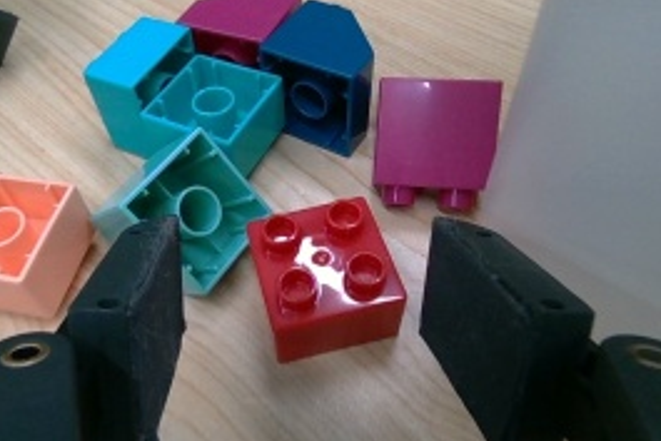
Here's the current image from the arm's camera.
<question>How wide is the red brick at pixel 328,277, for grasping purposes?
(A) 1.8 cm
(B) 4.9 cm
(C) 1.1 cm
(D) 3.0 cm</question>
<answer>(D)</answer>
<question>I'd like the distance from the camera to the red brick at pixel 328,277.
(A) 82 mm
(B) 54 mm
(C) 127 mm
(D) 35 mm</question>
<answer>(C)</answer>
